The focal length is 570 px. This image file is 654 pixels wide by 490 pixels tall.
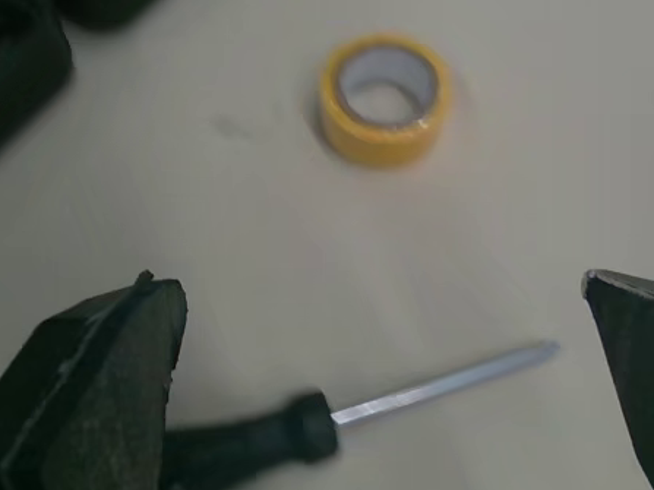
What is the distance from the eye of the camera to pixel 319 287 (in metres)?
0.175

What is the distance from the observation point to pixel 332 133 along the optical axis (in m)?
0.191

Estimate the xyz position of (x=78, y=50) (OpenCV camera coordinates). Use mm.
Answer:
(-93, -73, 216)

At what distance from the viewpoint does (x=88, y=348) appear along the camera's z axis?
68 millimetres

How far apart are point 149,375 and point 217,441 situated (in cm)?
7.9

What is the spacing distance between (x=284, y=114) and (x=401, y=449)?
11.7 cm

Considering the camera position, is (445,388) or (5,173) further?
(5,173)

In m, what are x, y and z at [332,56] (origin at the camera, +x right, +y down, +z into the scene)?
(0.002, -0.066, 0.199)

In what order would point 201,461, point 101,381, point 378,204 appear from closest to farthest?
point 101,381, point 201,461, point 378,204

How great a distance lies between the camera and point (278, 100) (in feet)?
0.671

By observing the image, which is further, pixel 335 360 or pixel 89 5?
pixel 89 5

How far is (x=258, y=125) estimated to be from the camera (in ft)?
0.659

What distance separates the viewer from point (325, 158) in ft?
0.638

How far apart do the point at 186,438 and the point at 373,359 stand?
0.055 meters

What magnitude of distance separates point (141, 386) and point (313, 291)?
0.099 m

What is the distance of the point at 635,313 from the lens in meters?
0.082

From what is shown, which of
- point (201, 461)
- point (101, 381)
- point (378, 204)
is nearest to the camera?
point (101, 381)

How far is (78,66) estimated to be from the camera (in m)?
0.213

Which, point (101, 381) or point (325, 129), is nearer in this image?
point (101, 381)

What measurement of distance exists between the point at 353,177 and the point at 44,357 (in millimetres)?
136

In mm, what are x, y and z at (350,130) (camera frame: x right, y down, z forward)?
(8, -37, 186)

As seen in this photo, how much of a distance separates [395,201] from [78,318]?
0.418 ft

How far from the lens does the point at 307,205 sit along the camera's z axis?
0.616ft
